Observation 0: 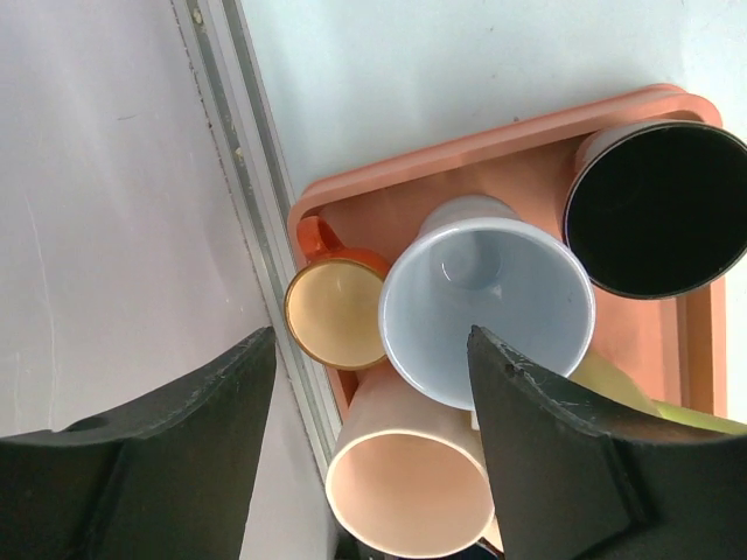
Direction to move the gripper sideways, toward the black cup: right.
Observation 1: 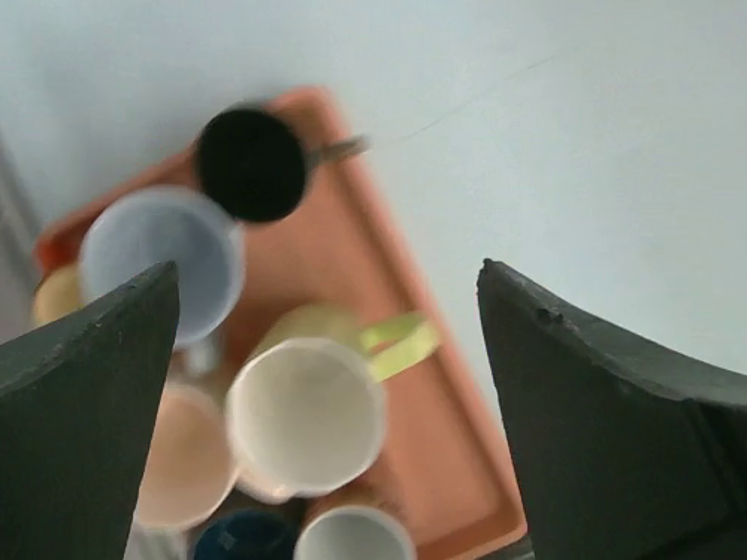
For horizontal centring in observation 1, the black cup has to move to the right.
